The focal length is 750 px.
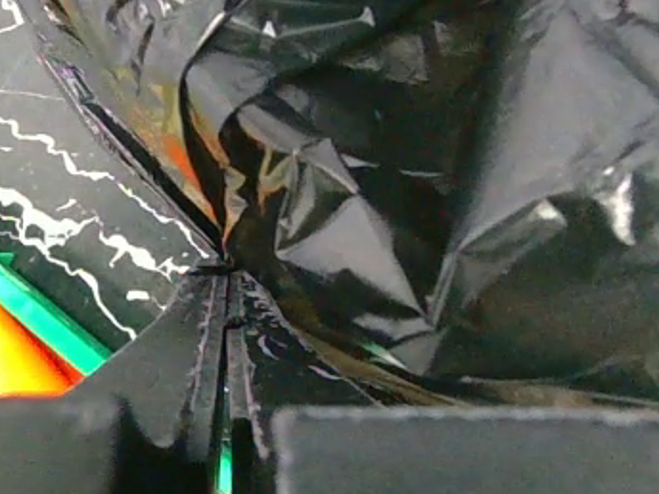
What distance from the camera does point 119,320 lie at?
387 millimetres

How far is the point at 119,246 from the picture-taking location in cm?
38.9

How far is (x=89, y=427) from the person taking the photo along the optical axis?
3.3 cm

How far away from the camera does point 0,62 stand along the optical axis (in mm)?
399

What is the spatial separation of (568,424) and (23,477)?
2.3cm

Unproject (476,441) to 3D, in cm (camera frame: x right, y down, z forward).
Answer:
(0.6, 0.8, 3.3)

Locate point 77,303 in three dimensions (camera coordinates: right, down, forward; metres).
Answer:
(-0.135, 0.030, 0.389)

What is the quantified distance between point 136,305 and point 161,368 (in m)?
0.316

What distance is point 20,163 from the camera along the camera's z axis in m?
0.396

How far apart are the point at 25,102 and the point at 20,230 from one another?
72mm

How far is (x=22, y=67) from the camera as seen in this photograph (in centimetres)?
39.8

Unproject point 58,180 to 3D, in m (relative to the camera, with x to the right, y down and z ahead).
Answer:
(-0.149, -0.036, 0.394)

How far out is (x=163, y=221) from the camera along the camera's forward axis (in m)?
0.387

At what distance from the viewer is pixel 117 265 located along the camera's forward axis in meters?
0.389

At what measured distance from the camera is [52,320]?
0.329m
